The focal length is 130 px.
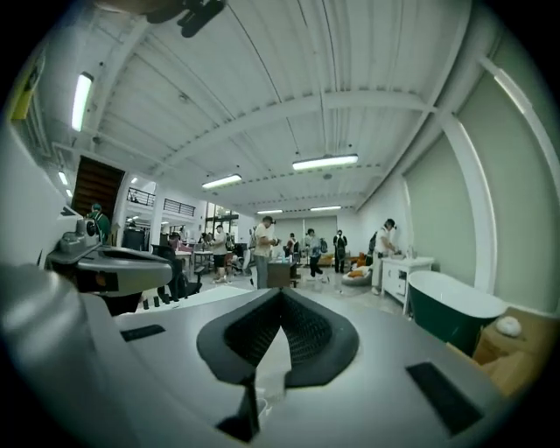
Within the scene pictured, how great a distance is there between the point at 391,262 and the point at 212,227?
6.27 meters

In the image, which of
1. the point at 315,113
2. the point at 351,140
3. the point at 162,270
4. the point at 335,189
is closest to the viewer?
the point at 162,270

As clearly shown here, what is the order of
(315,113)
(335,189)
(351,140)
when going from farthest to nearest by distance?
(335,189)
(351,140)
(315,113)

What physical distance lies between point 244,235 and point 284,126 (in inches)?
173.85

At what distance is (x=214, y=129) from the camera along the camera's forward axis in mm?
1763

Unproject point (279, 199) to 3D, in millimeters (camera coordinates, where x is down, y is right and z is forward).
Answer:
(-952, -79, 5374)

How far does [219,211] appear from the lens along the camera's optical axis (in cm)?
563.6

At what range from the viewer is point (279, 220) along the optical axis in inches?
221.22

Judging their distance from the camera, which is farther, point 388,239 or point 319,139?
point 388,239

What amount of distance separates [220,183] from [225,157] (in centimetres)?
64.9

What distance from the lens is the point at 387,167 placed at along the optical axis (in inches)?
96.89

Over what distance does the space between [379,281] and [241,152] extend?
3.99 metres

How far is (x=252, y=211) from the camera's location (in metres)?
5.46

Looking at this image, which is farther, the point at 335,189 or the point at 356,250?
the point at 356,250

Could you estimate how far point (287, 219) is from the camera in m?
5.56

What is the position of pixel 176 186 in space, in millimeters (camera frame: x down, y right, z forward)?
(-1057, -3052, 3192)

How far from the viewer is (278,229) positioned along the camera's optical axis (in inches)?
219.16

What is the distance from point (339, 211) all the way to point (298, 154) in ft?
11.49

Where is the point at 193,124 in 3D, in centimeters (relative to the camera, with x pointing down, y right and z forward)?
(-157.8, -140.3, 160.2)

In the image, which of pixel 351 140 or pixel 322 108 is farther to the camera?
pixel 351 140

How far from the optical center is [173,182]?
10.202ft

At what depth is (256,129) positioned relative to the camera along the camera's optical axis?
1.88 m

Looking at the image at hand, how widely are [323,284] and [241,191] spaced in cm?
384.9
